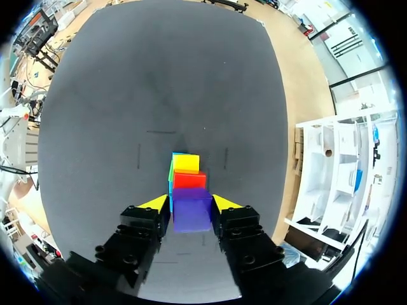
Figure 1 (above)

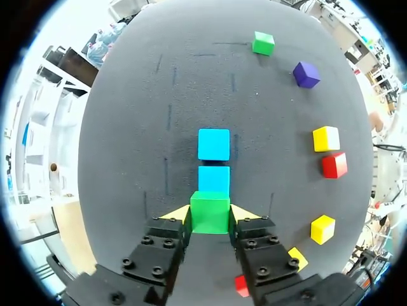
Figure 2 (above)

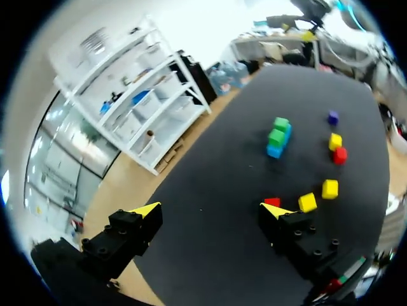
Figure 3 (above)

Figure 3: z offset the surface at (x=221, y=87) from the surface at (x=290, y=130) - 158 centimeters.
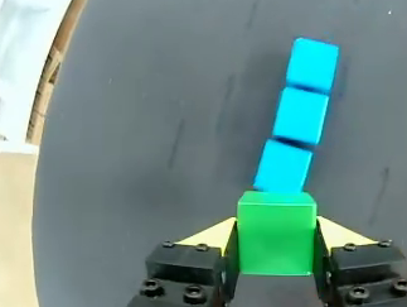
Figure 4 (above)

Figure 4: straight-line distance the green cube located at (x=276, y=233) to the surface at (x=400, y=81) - 16 centimeters.
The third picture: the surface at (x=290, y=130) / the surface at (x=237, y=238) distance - 32 centimeters.
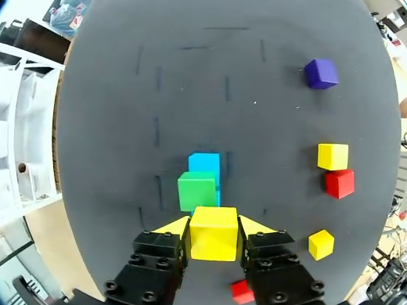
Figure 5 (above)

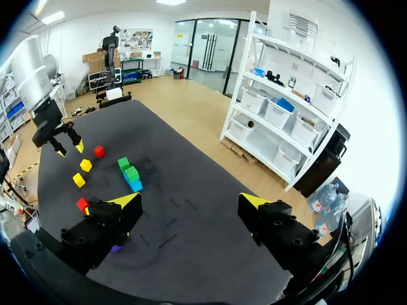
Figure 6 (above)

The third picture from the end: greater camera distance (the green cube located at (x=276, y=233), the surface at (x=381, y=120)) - The surface at (x=381, y=120).
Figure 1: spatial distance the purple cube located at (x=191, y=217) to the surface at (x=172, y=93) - 22 centimeters.
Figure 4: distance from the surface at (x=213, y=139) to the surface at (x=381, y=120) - 13 centimeters.
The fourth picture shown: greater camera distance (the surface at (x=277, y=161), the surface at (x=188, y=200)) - The surface at (x=188, y=200).
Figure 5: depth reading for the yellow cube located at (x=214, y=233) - 9 centimeters.
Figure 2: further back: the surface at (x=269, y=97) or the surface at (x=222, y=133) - The surface at (x=269, y=97).
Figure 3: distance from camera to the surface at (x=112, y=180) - 215 centimeters.
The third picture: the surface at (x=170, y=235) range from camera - 31 centimeters.
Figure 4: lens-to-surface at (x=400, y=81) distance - 16 centimeters.
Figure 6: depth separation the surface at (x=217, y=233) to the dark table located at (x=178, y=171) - 14 centimeters.
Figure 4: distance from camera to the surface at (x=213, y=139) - 21 centimeters.
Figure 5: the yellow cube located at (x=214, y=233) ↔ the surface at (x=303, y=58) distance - 23 centimeters.
